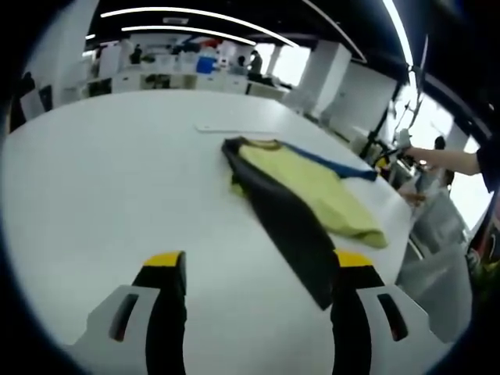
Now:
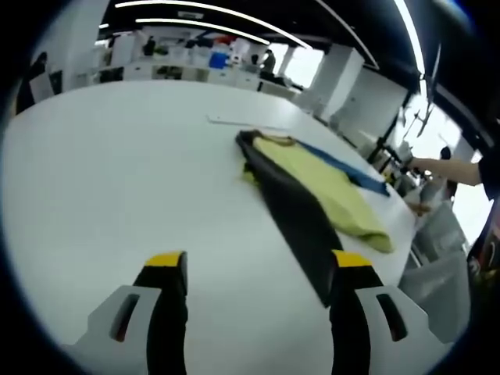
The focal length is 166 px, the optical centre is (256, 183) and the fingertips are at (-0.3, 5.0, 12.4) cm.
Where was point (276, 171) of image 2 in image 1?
[263, 179]
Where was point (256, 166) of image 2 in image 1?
[243, 176]
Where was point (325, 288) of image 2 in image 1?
[326, 288]
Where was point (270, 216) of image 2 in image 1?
[260, 224]
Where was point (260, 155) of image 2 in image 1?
[246, 164]
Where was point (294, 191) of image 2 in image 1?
[282, 198]
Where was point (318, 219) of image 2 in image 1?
[308, 223]
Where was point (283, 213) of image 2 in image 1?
[272, 221]
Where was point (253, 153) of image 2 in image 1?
[239, 162]
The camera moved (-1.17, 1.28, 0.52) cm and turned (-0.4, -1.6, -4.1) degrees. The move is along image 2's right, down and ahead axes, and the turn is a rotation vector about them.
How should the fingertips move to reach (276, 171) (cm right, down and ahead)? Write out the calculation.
Same point in image 1: (263, 179)
Lens distortion: small
Without the rotation = (263, 179) rotated by (0.4, 1.6, 4.1) degrees = (268, 179)
Parallax in x = 268 − 276 = -8 px, too small to triangulate
Estimated depth ≈ 29.1 cm
Right of the camera = (x − centre x) × depth / focal length = (276 − 256) × 29.1 / 166 = 3.5 cm
Down from the camera = (y − centre y) × depth / focal length = (171 − 183) × 29.1 / 166 = -2.1 cm
Offset = (right, down, depth) − fingertips = (3.5, -2.1, 29.1) − (-0.3, 5.0, 12.4) = (3.8, -7.1, 16.7) cm
Between the fingers? no
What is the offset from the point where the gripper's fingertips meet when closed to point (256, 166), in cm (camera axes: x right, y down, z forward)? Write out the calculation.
Same point in image 1: (243, 176)
Lens distortion: small
Without the rotation = (243, 176) rotated by (0.4, 1.6, 4.1) degrees = (248, 174)
Parallax in x = 248 − 256 = -8 px, too small to triangulate
Estimated depth ≈ 28.4 cm
Right of the camera = (x − centre x) × depth / focal length = (256 − 256) × 28.4 / 166 = 0.0 cm
Down from the camera = (y − centre y) × depth / focal length = (166 − 183) × 28.4 / 166 = -2.9 cm
Offset = (right, down, depth) − fingertips = (0.0, -2.9, 28.4) − (-0.3, 5.0, 12.4) = (0.3, -7.9, 16.0) cm
Between the fingers? no
